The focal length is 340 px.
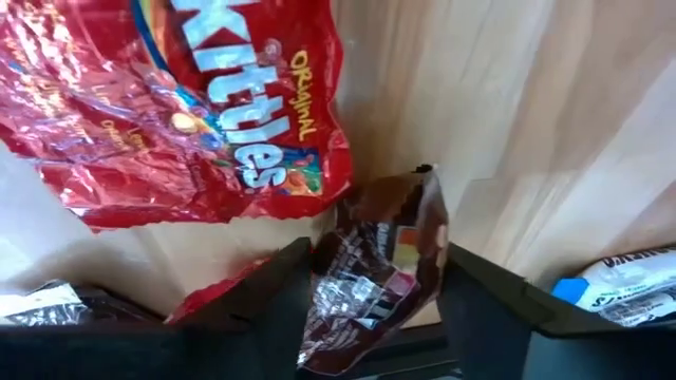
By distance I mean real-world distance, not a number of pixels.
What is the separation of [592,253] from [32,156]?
0.680 feet

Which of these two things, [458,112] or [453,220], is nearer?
[458,112]

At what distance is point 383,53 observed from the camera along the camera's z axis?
7.2cm

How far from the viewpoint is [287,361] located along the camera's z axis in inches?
3.01

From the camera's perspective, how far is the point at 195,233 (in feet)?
0.331

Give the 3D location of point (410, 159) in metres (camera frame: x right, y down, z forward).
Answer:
(0.019, -0.009, 0.095)

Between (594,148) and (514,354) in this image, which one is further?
(594,148)

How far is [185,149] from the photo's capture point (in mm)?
74

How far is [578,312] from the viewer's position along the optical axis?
0.062 metres

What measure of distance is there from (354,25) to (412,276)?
58 mm

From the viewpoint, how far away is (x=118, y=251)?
101 millimetres

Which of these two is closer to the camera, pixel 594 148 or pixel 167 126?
pixel 167 126

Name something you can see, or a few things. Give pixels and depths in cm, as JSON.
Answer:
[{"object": "red wrapper", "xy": [202, 117], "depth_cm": 6.6}]

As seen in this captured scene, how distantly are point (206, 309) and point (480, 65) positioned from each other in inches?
3.05

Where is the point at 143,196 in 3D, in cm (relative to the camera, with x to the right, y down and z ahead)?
(-4.8, 0.1, 8.3)

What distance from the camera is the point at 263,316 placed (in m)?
0.060

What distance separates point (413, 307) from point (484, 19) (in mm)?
71

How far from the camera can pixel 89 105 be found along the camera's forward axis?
0.207ft
